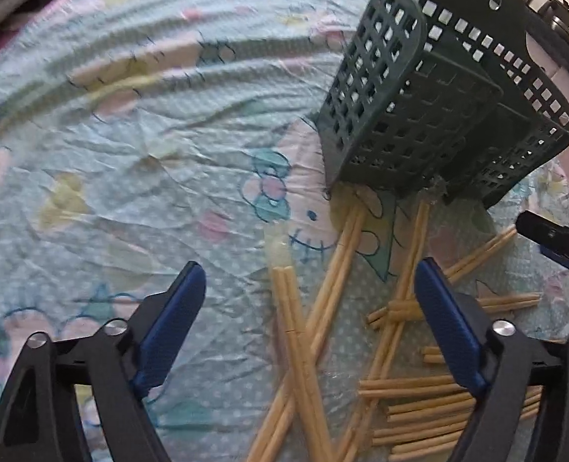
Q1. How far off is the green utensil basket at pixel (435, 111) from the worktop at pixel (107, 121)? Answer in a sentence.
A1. That's roughly 19.3 cm.

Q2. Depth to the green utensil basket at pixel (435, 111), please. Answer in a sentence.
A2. The depth is 13.4 cm.

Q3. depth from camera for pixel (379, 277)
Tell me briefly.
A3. Close to 17.3 cm.

